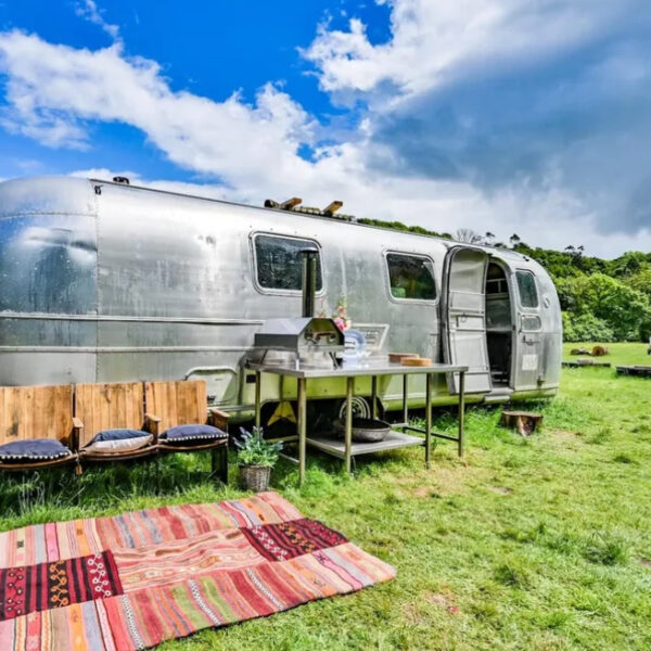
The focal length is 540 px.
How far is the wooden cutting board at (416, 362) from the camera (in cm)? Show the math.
Edge pixels: (400, 361), (432, 362)
Real size: about 35.3 cm
Size in pixels = sqrt((432 - 400)^2 + (362 - 361)^2) = 32 px
Depth = focal length * real size / size in pixels = 540 * 35.3 / 32 = 595.7 cm
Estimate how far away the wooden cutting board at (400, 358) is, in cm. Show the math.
Edge pixels: (388, 357), (419, 357)
Real size: about 36.3 cm
Size in pixels = 419 - 388 = 31 px
Depth = focal length * real size / size in pixels = 540 * 36.3 / 31 = 632.3 cm
